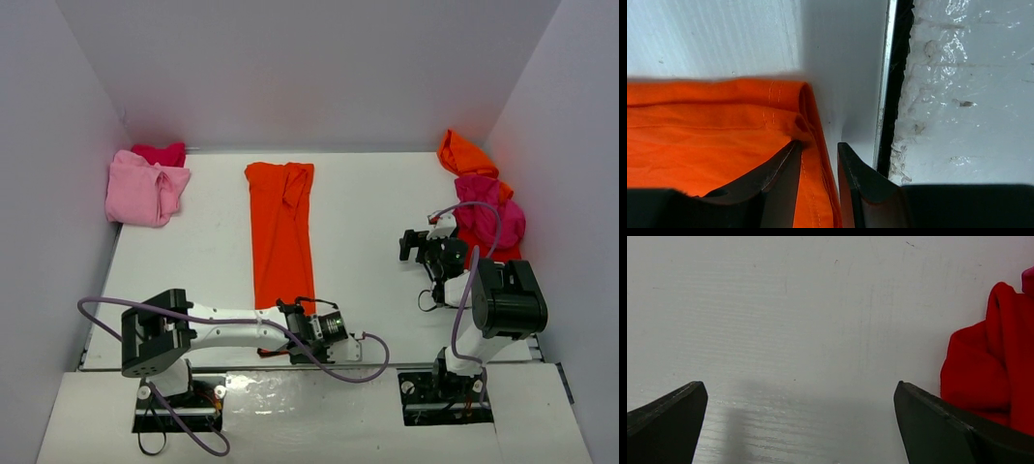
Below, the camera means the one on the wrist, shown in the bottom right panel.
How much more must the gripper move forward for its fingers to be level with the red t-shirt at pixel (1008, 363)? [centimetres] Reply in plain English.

The approach-axis offset between the TCP and the red t-shirt at pixel (1008, 363) is 1.6 centimetres.

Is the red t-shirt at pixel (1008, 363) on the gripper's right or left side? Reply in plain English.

In the photo, the red t-shirt at pixel (1008, 363) is found to the right of the gripper.

